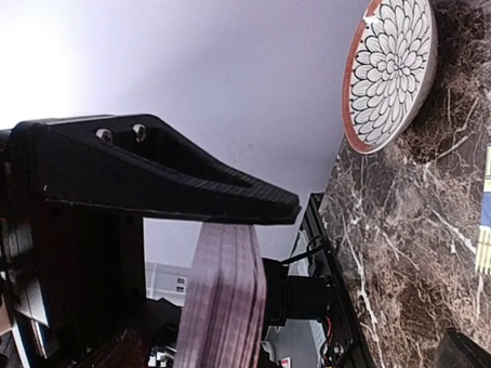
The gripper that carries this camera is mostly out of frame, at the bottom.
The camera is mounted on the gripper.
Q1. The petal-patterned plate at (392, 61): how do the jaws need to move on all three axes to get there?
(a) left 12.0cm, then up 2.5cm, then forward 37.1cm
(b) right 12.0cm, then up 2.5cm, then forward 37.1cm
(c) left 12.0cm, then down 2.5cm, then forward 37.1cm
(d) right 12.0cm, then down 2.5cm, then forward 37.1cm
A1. (b) right 12.0cm, then up 2.5cm, then forward 37.1cm

